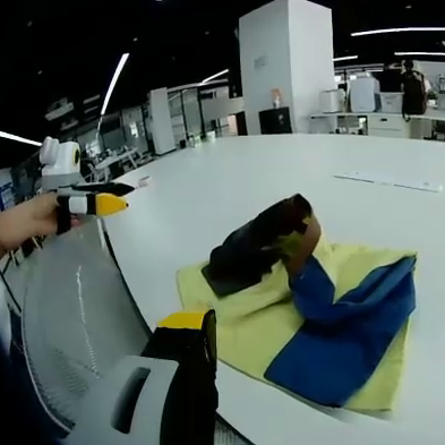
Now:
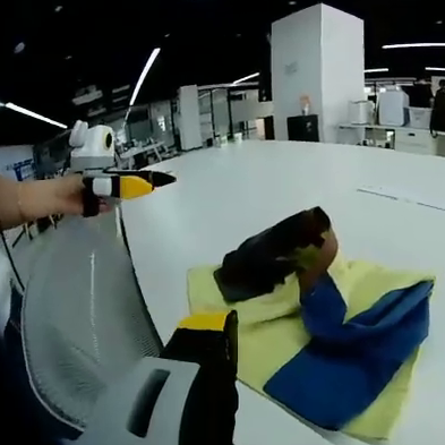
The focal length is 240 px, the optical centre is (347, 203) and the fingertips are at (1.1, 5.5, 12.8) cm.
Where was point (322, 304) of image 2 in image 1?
[311, 287]
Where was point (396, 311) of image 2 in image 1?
[383, 288]
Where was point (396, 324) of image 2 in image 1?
[384, 299]
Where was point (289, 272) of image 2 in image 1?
[275, 260]
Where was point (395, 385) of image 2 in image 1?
[390, 357]
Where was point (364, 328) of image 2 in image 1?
[353, 306]
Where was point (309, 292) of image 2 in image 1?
[298, 276]
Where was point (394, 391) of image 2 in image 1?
[390, 362]
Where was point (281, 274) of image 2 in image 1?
[267, 263]
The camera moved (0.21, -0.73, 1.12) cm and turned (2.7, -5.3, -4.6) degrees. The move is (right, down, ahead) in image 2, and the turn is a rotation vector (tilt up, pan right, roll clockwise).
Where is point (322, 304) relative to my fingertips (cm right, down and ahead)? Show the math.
Same point in image 1: (311, 287)
Lens distortion: small
Corrected for the turn = (311, 287) rotated by (-2.7, 5.3, 4.6) degrees = (326, 297)
Disparity in y = 297 - 304 = -7 px, too small to triangulate
Depth by eye ~ 24.5 cm
Right of the camera ~ -2.7 cm
Down from the camera ~ 11.1 cm
Offset = (right, down, depth) - fingertips = (-2.7, 11.1, 24.5) - (1.1, 5.5, 12.8) = (-3.8, 5.6, 11.7) cm
Between the fingers? no
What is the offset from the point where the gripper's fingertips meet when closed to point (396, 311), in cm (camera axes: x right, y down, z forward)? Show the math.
Same point in image 1: (383, 288)
Lens distortion: too large to triangulate
Depth by eye ~ 24.5 cm
Right of the camera ~ 5.5 cm
Down from the camera ~ 12.1 cm
Offset = (right, down, depth) - fingertips = (5.5, 12.1, 24.5) - (1.1, 5.5, 12.8) = (4.4, 6.6, 11.7) cm
Between the fingers? no
